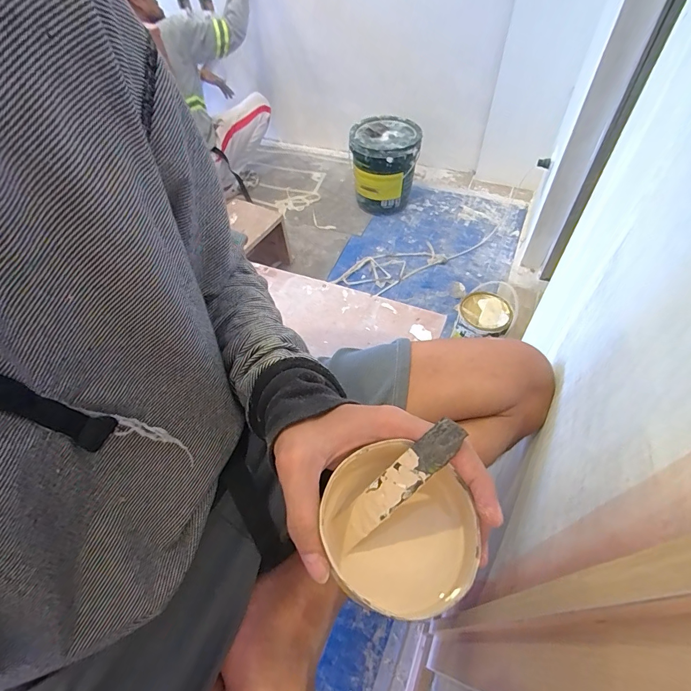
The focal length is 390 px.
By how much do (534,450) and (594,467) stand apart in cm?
19.9

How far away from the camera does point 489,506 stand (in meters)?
0.199

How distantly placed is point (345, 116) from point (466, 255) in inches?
37.10

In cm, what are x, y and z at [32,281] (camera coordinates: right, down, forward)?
(-16.6, -3.4, 20.8)

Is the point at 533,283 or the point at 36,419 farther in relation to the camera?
the point at 533,283

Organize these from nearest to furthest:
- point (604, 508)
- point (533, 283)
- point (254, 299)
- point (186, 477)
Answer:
point (604, 508) → point (186, 477) → point (254, 299) → point (533, 283)

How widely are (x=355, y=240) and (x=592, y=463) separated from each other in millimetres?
1490

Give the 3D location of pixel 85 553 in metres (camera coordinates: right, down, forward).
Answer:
(-0.188, 0.150, 0.282)

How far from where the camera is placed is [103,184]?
0.215 m

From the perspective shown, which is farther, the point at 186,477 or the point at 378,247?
the point at 378,247

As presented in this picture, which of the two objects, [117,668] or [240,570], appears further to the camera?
[240,570]

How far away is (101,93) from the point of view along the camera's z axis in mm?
204

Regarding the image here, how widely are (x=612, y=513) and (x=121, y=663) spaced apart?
0.406 meters

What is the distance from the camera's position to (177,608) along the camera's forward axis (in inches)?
14.70

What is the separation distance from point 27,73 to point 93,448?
206mm

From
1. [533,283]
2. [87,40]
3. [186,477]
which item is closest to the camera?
[87,40]

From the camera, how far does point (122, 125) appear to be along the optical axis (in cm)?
22.0

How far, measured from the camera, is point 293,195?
73.20 inches

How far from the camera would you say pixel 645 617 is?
0.174 meters

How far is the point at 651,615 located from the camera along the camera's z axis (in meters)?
0.171

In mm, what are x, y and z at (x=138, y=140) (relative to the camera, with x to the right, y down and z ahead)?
(-121, -120, 229)

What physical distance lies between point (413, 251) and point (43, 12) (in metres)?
1.515

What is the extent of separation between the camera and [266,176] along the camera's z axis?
195.0 cm
